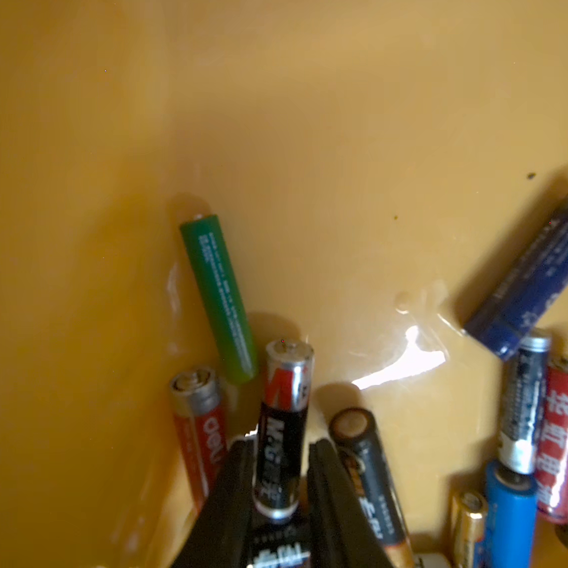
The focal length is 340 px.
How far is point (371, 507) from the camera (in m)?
0.095
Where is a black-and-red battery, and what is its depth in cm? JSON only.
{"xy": [284, 425], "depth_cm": 8.5}
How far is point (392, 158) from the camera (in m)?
0.092
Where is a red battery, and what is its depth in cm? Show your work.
Location: (204, 436)
Edge pixels: (179, 441), (224, 435)
Size in pixels = √((224 − 179)² + (441 − 435)²) = 45 px
Physical size ≈ 1.2 cm
Distance = focal length × physical size / size in pixels = 340 × 1.2 / 45 = 9.1 cm
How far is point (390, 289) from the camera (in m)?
0.099
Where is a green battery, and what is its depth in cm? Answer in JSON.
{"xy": [219, 297], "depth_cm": 8.7}
